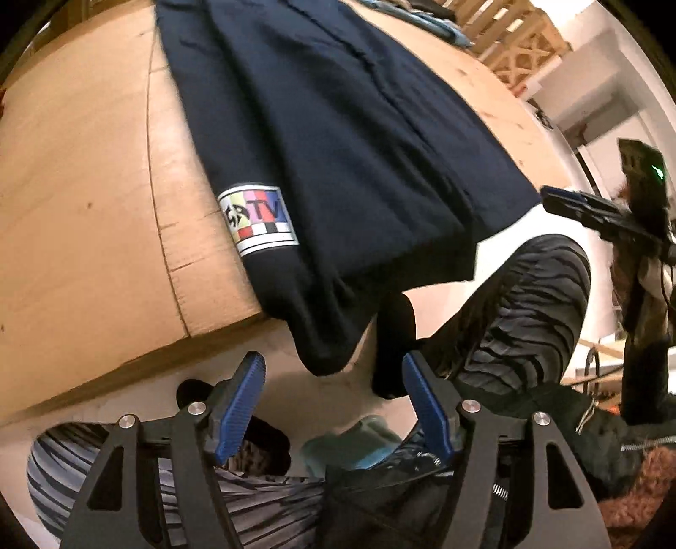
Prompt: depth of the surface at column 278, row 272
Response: The depth is 0.104 m.

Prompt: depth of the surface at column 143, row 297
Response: The depth is 0.089 m.

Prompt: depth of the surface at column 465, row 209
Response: The depth is 0.139 m.

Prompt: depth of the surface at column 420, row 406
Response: The depth is 0.082 m.

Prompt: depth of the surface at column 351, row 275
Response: The depth is 0.116 m.

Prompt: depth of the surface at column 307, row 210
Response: The depth is 0.113 m.

